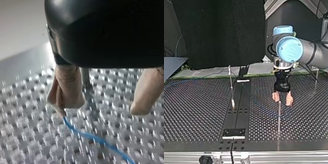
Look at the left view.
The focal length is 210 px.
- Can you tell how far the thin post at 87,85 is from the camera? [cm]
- 30.0 centimetres
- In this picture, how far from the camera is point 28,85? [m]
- 0.311 metres
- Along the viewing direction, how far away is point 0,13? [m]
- 0.429 metres
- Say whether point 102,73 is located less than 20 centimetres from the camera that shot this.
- No
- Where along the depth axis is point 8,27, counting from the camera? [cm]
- 40.0 centimetres
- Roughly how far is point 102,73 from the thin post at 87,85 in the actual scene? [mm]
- 34 millimetres
